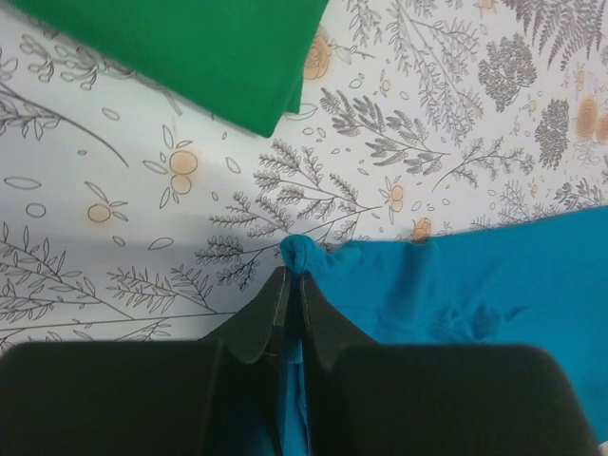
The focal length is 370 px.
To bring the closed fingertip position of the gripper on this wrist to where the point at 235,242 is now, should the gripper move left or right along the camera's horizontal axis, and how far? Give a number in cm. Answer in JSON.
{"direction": "left", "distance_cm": 3.0}

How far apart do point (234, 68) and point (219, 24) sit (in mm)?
18

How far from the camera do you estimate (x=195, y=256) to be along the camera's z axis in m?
0.18

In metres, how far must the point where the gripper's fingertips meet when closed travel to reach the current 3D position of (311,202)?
0.07

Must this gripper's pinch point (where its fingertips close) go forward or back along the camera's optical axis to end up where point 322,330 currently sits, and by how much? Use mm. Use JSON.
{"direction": "back", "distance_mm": 64}

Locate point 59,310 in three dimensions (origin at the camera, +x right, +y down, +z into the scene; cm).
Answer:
(-10.1, 3.3, 15.6)

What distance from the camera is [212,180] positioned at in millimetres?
180

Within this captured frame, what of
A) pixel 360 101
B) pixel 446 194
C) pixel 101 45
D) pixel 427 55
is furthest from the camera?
pixel 446 194

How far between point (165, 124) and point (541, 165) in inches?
12.66

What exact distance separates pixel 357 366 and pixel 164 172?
156mm

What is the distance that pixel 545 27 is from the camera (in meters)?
0.30

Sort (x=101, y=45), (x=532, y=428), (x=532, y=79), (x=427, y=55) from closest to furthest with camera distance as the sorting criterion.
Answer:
(x=532, y=428) → (x=101, y=45) → (x=427, y=55) → (x=532, y=79)

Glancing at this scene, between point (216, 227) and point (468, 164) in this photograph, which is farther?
point (468, 164)

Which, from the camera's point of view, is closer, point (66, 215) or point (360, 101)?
point (66, 215)

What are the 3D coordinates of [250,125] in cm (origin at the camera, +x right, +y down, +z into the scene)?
(-2.2, -5.0, 17.5)

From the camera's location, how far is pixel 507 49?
0.28 metres

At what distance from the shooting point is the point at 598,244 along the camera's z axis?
1.297 ft

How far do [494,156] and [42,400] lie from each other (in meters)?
0.32

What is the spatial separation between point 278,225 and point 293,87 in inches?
2.78

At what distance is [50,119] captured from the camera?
14.3cm

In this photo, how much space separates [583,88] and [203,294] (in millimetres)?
386

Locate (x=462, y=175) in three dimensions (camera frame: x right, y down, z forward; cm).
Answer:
(12.2, -4.2, 27.4)

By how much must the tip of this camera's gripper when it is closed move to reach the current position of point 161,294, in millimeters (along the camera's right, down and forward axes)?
(-63, 12, 28)

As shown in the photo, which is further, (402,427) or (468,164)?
(468,164)

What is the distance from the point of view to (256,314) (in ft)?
0.31

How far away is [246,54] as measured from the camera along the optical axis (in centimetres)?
16.3

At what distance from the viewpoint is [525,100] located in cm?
30.0
